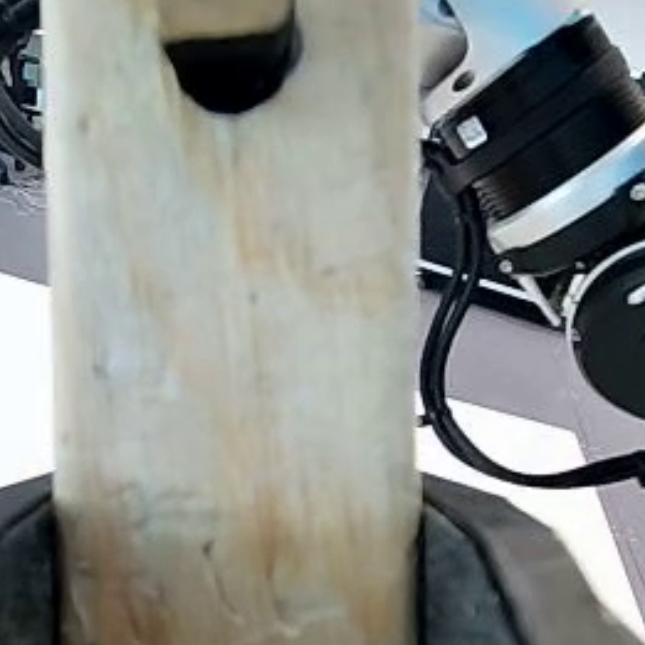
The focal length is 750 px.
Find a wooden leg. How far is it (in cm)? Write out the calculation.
Location: (231, 250)
Edge pixels: (54, 364), (405, 362)
Span in the image = sqrt((405 - 54)^2 + (364 - 362)^2) = 351 px
True span ≈ 3.7 cm
Depth = focal length * true span / span in the image = 750 * 3.7 / 351 = 7.9 cm
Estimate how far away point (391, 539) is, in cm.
7.9
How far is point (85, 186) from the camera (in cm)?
7.7
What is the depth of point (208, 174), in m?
0.08
